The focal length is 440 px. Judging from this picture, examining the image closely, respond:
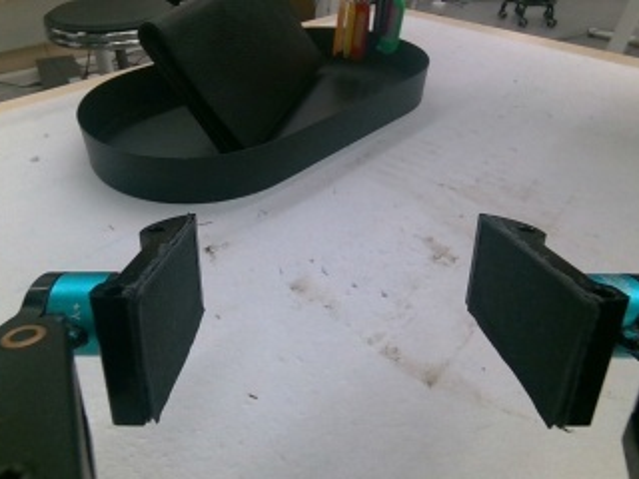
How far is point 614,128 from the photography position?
0.347 meters

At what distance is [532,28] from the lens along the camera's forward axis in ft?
9.437

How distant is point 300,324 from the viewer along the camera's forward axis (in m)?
0.185

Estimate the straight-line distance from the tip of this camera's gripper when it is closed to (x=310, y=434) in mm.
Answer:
70

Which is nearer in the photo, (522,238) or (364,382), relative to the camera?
(522,238)

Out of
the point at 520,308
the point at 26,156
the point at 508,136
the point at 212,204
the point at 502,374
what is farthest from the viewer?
the point at 508,136

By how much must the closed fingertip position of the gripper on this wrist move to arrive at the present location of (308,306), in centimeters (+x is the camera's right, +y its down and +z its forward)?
(-0.9, 2.2, 8.0)

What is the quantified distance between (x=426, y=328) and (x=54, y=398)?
157mm

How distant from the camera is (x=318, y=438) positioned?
0.487 ft

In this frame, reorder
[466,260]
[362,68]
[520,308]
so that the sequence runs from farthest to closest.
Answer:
[362,68]
[466,260]
[520,308]

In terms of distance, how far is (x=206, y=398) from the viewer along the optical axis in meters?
0.157

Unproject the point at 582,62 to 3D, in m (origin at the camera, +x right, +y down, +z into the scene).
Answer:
(0.277, -0.187, 0.469)

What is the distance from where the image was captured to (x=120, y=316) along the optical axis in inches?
2.88

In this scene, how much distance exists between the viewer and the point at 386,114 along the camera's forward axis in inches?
12.83

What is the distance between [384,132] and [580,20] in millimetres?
3461

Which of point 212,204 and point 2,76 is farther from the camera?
point 2,76

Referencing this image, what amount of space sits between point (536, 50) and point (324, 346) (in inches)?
18.68

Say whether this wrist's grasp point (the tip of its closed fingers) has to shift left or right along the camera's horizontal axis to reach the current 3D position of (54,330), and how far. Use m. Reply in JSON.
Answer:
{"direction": "left", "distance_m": 0.046}

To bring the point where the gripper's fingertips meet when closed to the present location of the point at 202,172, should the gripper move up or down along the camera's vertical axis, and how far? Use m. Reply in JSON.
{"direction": "up", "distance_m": 0.044}

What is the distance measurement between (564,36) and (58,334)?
132.47 inches

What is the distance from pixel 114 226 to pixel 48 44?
2.270 m

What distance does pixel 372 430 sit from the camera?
0.499 feet

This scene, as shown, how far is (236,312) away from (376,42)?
1.060ft

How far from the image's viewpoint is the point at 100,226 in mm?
227

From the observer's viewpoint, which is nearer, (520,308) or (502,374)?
(520,308)

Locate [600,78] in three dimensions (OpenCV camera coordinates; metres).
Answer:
(0.272, -0.156, 0.432)

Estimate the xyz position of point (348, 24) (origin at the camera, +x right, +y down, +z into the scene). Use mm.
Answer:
(26, -198, 400)
